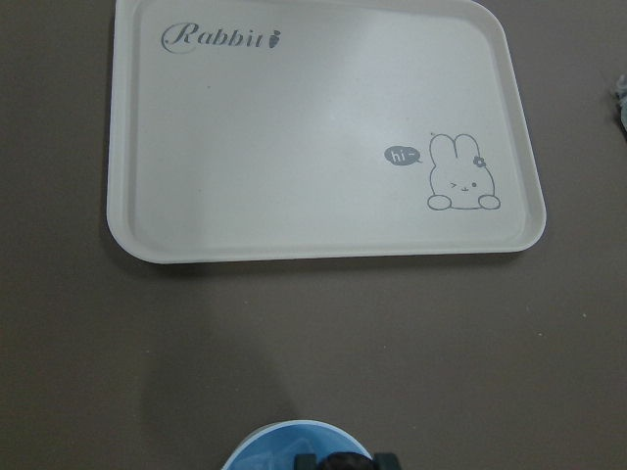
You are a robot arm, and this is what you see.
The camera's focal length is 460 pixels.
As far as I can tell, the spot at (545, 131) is 37.4 cm from the camera.
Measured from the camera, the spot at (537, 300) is 33.0 cm away.
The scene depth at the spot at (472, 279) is 32.3 cm.
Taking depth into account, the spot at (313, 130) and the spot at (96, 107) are 14.7 cm apart.
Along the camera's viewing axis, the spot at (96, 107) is 30.1 cm out.
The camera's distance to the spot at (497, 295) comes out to 32.4 cm.
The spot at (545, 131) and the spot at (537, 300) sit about 14.3 cm from each other.
